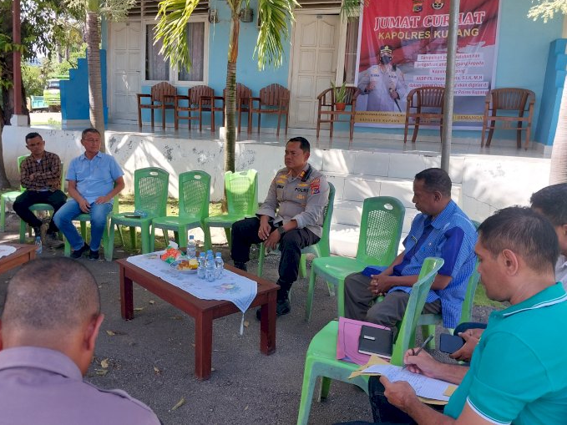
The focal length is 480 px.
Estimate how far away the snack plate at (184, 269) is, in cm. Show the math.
Edges: (170, 267), (197, 267)
Actual size ≈ 19.2 cm
Size in the image = 197 - 170 = 27 px
Depth = focal length * actual size / size in the image = 480 * 19.2 / 27 = 341.3 cm
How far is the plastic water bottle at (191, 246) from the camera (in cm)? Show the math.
Edges: (191, 234), (191, 258)
Actual size ≈ 18.8 cm
Size in the image = 258 - 234 = 24 px
Depth = focal length * actual size / size in the image = 480 * 18.8 / 24 = 376.0 cm
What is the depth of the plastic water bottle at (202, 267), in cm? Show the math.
Edges: (202, 251), (201, 278)
Actual size ≈ 18.8 cm
Size in the image = sqrt((202 - 201)^2 + (278 - 251)^2) = 27 px
Depth = focal length * actual size / size in the image = 480 * 18.8 / 27 = 334.2 cm
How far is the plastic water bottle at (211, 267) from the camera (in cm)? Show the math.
Edges: (210, 249), (210, 281)
Actual size ≈ 21.7 cm
Size in the image = 281 - 249 = 32 px
Depth = focal length * actual size / size in the image = 480 * 21.7 / 32 = 325.5 cm
